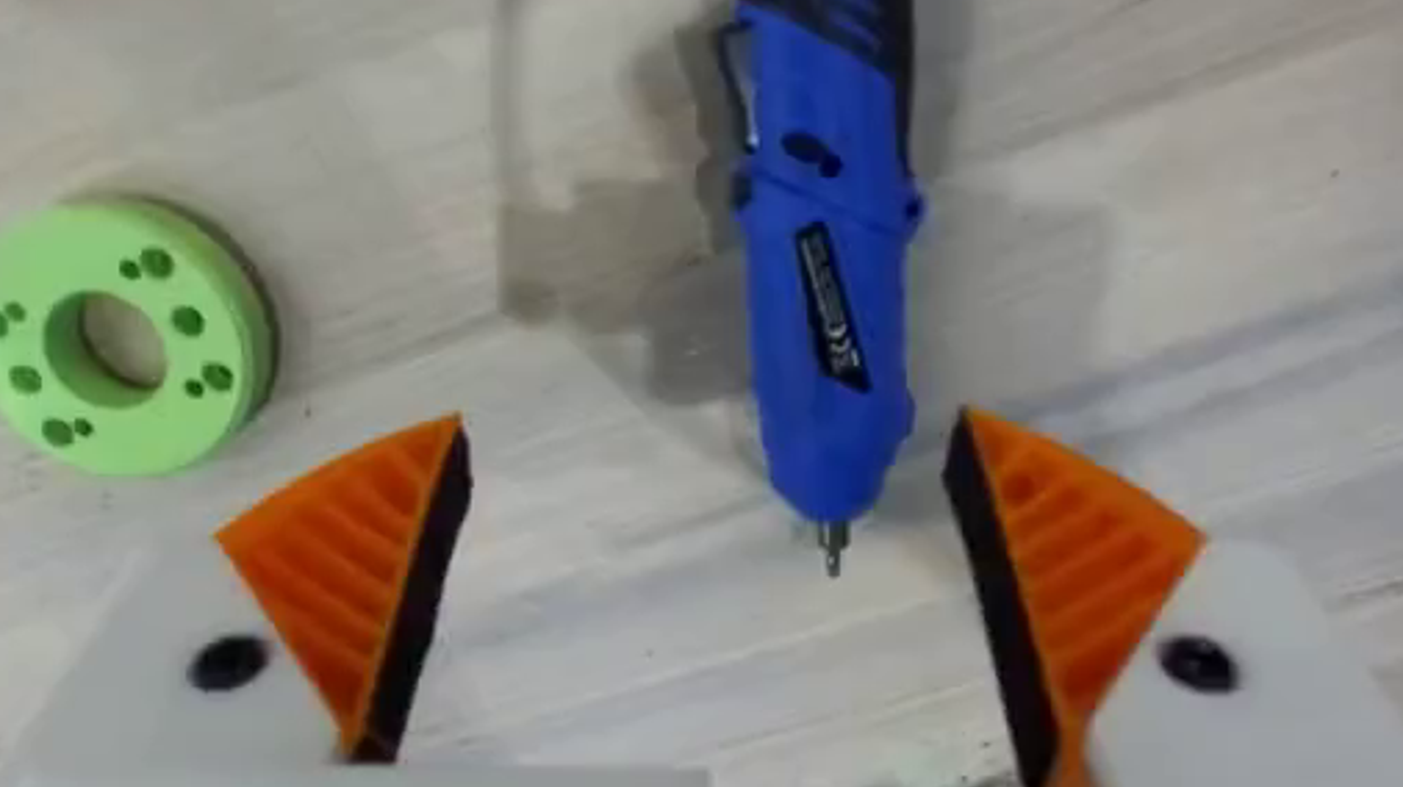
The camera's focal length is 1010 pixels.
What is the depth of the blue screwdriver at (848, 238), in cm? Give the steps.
Actual size ≈ 4.7 cm
Edge pixels: (745, 244), (911, 236)
Size in pixels = √((911 - 745)² + (244 - 236)²) = 166 px
Depth = focal length × actual size / size in pixels = 1010 × 4.7 / 166 = 28.6 cm
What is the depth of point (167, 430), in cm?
32.4
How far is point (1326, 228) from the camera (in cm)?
32.1
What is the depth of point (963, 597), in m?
0.368
